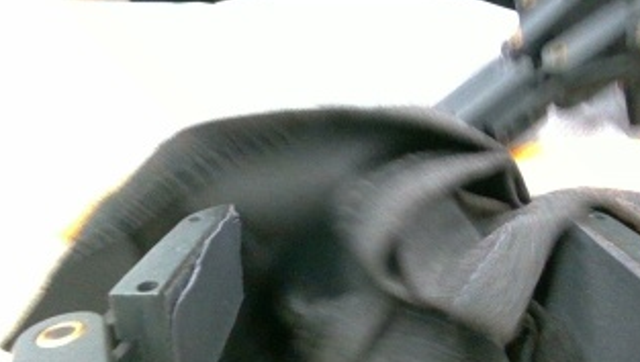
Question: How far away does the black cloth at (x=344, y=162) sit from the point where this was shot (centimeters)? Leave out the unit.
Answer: 9.8

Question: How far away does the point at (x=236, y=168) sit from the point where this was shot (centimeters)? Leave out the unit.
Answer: 10.3

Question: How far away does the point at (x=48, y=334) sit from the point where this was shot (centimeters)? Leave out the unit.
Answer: 6.6

